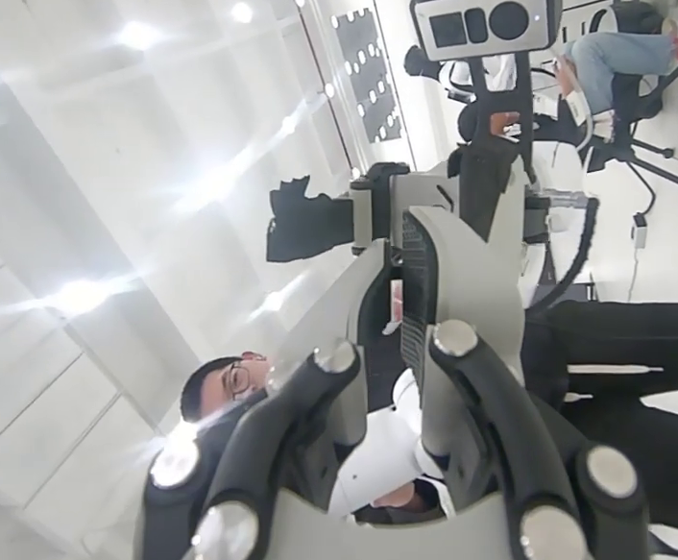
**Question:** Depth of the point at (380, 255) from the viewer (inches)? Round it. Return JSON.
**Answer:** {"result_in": 5}

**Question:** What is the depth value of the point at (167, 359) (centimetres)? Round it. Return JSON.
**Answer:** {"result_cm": 559}

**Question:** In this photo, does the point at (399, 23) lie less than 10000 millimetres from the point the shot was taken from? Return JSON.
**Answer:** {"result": true}

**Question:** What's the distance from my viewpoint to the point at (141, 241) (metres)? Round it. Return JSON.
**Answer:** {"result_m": 5.11}

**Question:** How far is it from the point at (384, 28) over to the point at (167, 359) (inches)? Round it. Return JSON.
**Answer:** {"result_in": 214}

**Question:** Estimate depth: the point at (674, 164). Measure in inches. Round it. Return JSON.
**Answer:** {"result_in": 81}

